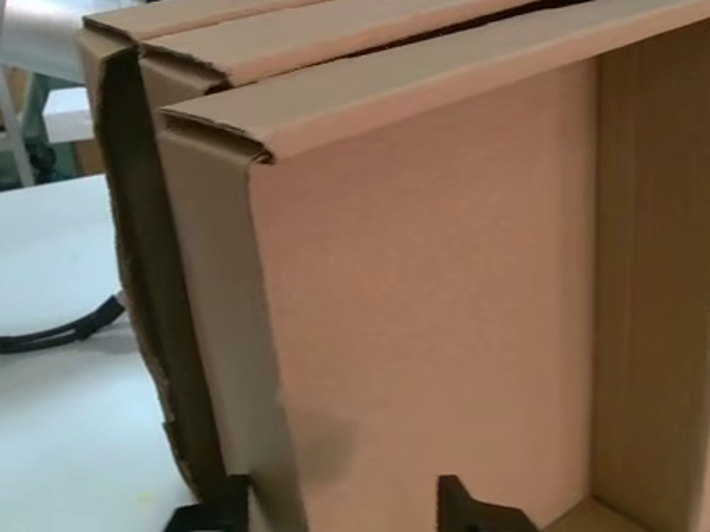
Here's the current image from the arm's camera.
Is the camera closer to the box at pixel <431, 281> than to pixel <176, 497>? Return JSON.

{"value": true}

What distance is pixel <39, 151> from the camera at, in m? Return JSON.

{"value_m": 1.965}

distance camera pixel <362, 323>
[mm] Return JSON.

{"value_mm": 210}

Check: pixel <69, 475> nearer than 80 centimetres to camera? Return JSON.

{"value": true}

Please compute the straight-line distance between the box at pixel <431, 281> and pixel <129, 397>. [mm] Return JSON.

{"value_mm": 258}

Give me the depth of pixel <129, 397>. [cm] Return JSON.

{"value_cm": 40.6}

